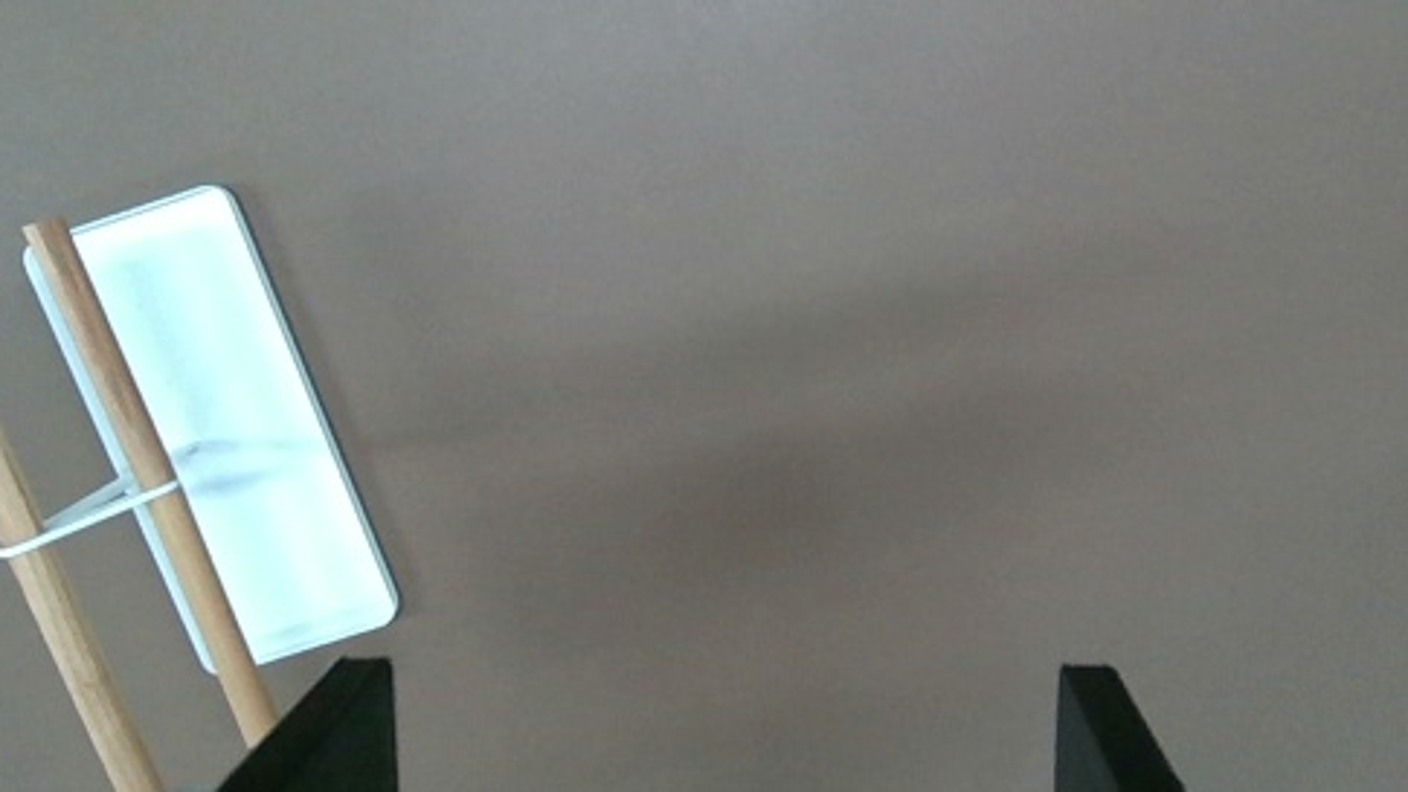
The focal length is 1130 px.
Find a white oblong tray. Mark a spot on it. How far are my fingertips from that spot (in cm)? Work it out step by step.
Where the fingertips would meet: pixel (731, 687), depth ≈ 16.4 cm
White oblong tray: pixel (175, 271), depth ≈ 54.9 cm
Ahead = object depth − fingertip depth = 54.9 − 16.4 = 38.5 cm
Right of the fingertips ≈ -29.7 cm
Down from the fingertips ≈ -5.8 cm
Straight-line distance = √(ahead² + right² + down²) = √(38.5² + (-29.7)² + (-5.8)²) = 49.0 cm
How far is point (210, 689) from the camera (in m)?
0.593
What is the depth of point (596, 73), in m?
0.545
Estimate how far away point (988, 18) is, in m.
0.547
